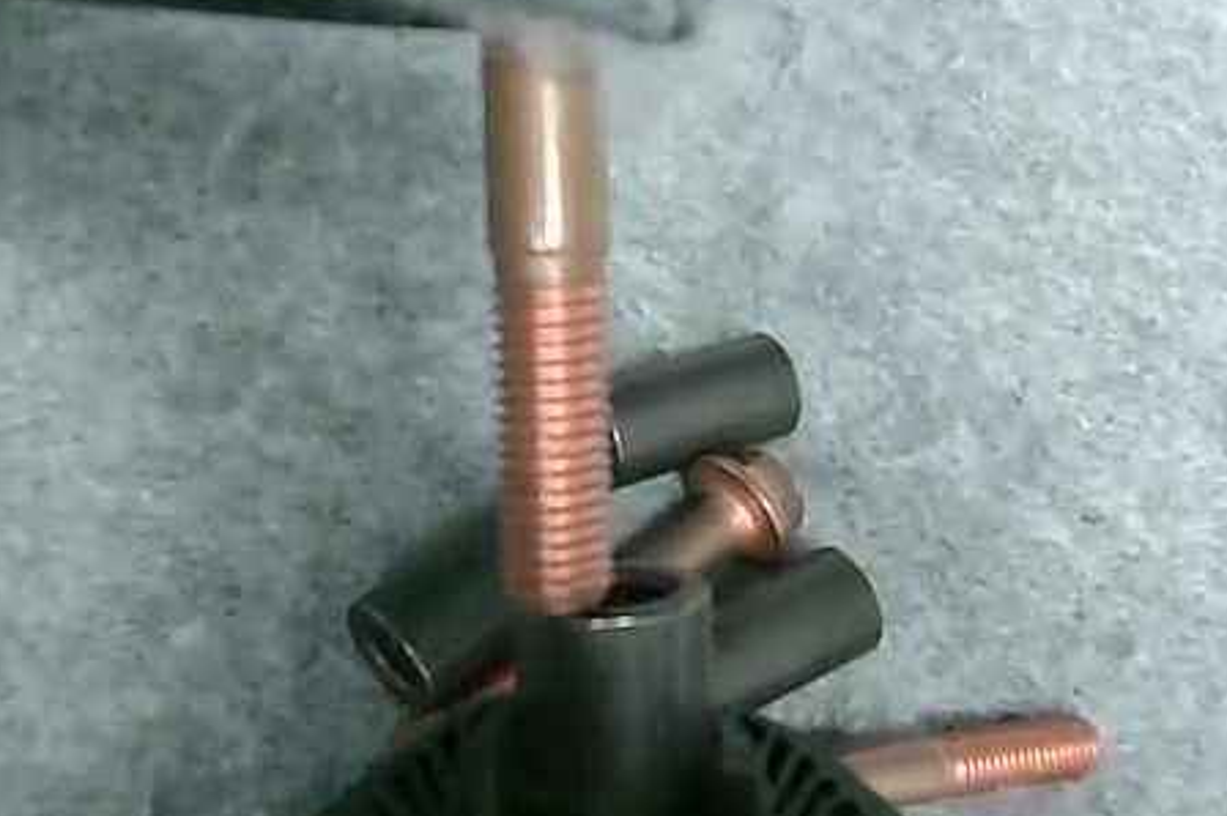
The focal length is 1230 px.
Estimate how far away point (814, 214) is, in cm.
23.3
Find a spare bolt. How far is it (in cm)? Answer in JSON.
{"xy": [973, 762], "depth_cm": 17.6}
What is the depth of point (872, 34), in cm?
26.6
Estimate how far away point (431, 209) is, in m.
0.21
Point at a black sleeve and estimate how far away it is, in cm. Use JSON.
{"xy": [609, 735], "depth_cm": 11.3}
